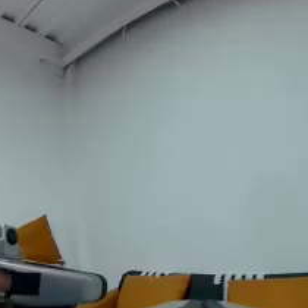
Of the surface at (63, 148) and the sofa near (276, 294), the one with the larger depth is the surface at (63, 148).
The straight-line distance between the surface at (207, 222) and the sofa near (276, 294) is 61 centimeters.
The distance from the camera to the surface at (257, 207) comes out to 115 centimeters.
